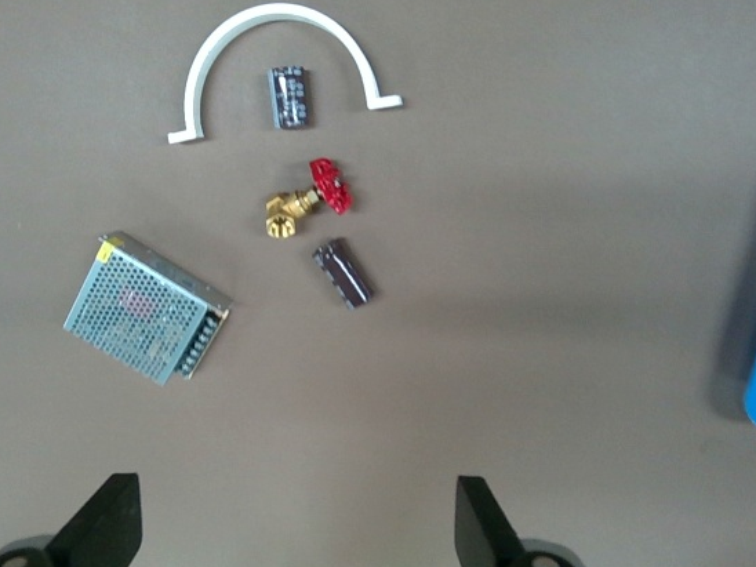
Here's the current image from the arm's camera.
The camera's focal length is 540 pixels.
If the image is read out row by row starting from the top, is the red valve reached before the white curved bracket?
no
In a Cartesian frame with y pointing up over the image, would subtracting the y of the red valve from the y of the white curved bracket give a positive or negative number?
positive
Placing a thin print of this photo face up on a lightbox and looking down, which side would the white curved bracket appear on: left or right?
left
Which of the gripper's sides, right or left, faces the white curved bracket from the wrist camera's view?
left
